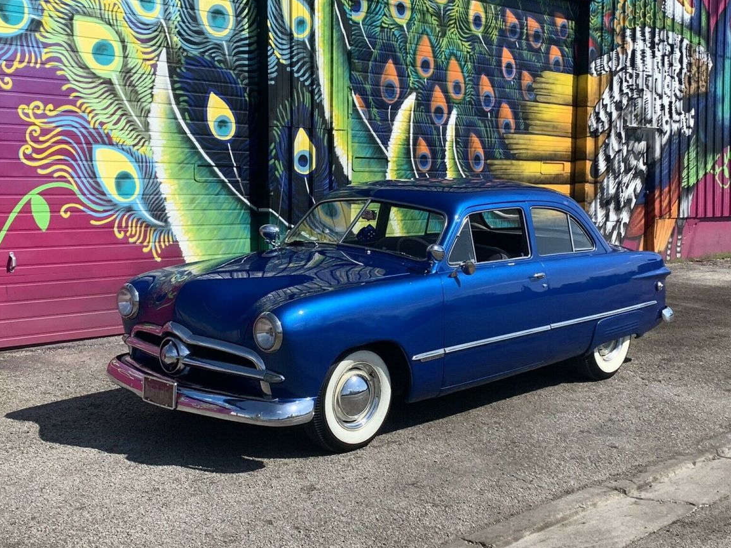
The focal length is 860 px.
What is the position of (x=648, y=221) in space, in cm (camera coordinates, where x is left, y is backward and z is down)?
(-450, -1360, -84)

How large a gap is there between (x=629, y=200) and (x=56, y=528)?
36.6 feet

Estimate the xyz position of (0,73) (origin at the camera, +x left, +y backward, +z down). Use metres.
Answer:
(3.08, -7.24, -1.70)

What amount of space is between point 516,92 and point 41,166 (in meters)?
6.53

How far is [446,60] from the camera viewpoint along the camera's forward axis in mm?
10651

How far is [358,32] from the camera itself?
31.7 feet

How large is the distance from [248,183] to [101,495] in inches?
202

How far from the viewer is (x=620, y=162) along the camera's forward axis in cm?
1305

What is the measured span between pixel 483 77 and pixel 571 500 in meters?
7.82

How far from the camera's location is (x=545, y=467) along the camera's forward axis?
15.4 ft

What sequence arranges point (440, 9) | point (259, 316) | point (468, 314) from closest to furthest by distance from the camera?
point (259, 316), point (468, 314), point (440, 9)

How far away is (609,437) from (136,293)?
3008mm

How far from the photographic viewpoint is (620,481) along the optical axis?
4498 millimetres

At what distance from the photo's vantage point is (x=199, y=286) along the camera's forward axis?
4.82 metres

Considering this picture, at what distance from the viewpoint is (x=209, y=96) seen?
854cm

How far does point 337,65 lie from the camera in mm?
9431

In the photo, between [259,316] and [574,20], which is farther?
[574,20]

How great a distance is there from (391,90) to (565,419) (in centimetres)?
554

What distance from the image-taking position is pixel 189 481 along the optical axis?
4.38 metres

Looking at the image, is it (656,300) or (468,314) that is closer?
(468,314)

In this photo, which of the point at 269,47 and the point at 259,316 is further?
the point at 269,47

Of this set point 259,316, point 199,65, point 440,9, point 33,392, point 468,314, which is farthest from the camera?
point 440,9

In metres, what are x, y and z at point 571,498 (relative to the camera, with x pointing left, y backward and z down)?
(-1.02, -4.25, 1.12)
